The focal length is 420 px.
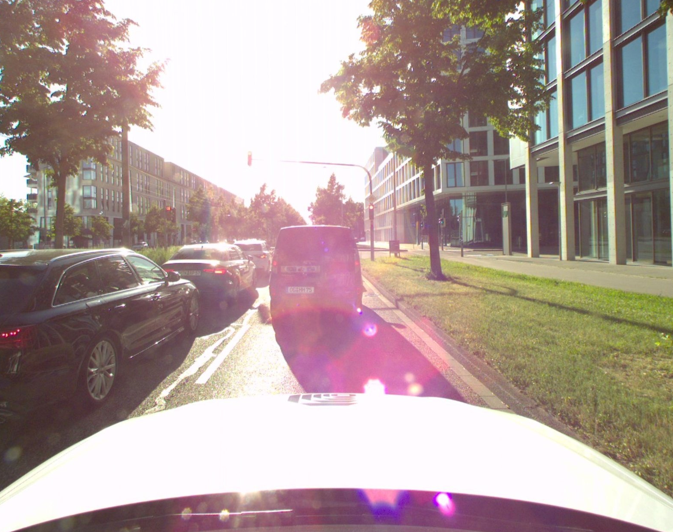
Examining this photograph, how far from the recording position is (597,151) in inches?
1090

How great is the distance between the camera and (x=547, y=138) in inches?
1059

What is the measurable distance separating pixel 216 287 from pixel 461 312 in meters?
5.00

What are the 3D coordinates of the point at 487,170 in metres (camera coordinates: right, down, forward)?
(17.42, -10.95, 48.65)

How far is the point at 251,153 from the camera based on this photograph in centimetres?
2278

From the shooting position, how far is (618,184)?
20873mm

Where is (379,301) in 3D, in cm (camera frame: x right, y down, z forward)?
(103, 83, 1035)

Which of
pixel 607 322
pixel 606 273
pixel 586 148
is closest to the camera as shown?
pixel 607 322

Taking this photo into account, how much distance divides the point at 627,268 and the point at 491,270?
544 centimetres

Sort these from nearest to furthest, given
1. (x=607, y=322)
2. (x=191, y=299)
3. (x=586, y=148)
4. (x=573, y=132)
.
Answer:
(x=191, y=299) → (x=607, y=322) → (x=573, y=132) → (x=586, y=148)

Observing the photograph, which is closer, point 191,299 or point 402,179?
point 191,299

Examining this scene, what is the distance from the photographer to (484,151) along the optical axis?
159ft

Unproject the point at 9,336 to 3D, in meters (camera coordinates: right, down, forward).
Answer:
(-2.43, 0.52, 3.03)

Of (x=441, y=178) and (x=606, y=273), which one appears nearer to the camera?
(x=606, y=273)

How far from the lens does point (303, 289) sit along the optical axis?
7.71m

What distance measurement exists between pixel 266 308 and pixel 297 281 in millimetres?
1864

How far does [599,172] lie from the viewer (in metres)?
25.2

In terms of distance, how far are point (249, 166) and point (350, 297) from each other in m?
17.2

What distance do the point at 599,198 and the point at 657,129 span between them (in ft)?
15.2

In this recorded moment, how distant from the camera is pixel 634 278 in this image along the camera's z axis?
49.0 ft

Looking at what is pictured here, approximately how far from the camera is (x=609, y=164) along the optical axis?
832 inches

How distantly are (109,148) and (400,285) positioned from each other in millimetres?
12269

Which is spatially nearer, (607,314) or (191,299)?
(191,299)
